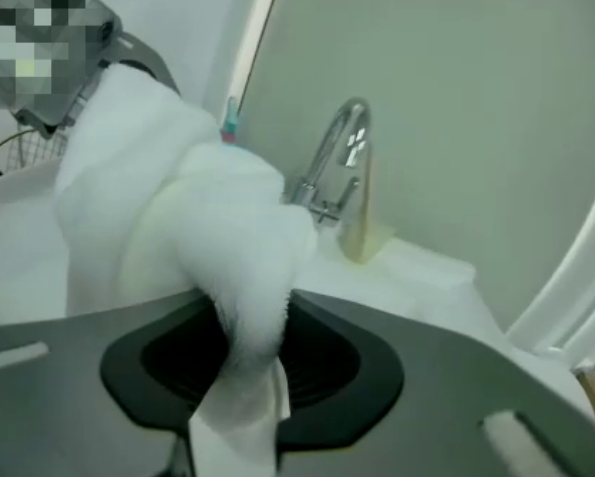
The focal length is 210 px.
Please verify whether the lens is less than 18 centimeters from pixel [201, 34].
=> no
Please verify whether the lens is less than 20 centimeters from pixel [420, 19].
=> no
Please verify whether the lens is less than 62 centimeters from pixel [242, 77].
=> yes
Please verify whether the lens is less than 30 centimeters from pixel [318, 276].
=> no
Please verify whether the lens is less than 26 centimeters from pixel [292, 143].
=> no
